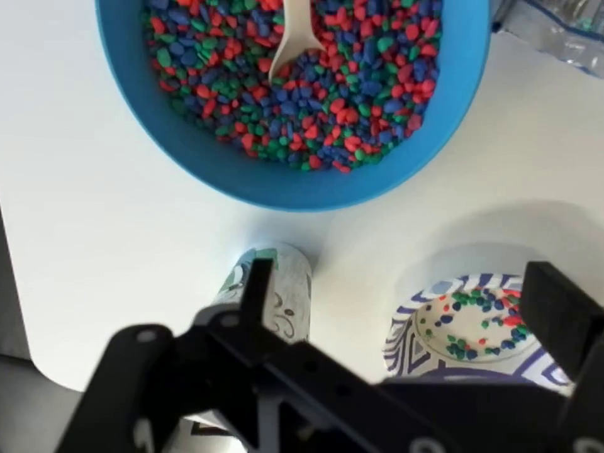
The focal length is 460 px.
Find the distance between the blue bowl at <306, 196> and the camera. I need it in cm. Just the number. 26.0
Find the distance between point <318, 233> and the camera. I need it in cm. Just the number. 34.7
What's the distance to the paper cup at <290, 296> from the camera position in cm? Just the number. 31.0
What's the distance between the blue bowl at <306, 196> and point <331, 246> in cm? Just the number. 10.0
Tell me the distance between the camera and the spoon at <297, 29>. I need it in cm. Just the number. 23.2
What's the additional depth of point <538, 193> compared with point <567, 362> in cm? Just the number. 17.1
